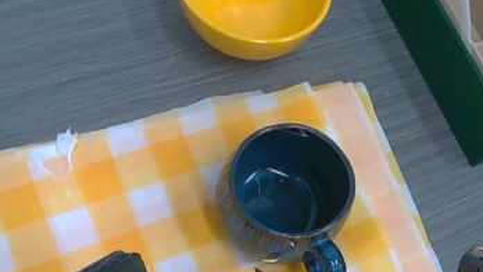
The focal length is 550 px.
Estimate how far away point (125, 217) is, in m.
0.351
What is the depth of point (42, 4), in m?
0.393
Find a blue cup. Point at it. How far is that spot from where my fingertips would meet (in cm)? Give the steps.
Where the fingertips would meet: pixel (299, 265), depth ≈ 14.9 cm
Blue cup: pixel (285, 194), depth ≈ 38.3 cm
Ahead = object depth − fingertip depth = 38.3 − 14.9 = 23.4 cm
Right of the fingertips ≈ -1.6 cm
Down from the fingertips ≈ -2.1 cm
Straight-line distance = √(ahead² + right² + down²) = √(23.4² + (-1.6)² + (-2.1)²) = 23.5 cm
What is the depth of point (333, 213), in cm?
34.3
